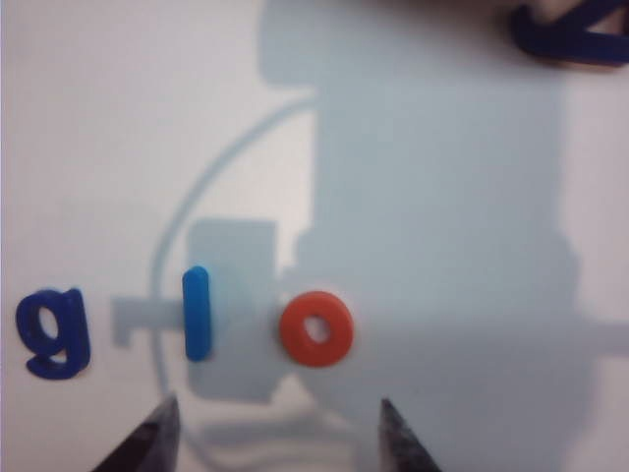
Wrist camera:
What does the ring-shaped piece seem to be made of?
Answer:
It seems to be made of plastic.
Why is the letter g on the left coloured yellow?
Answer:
It isn't yellow; it's dark blue.
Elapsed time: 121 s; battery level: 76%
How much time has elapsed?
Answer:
121 seconds
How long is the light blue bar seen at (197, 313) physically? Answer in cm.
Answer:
approx. 3 cm
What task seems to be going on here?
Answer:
The gripper seems to be picking up or arranging letter-shaped pieces on a white surface.
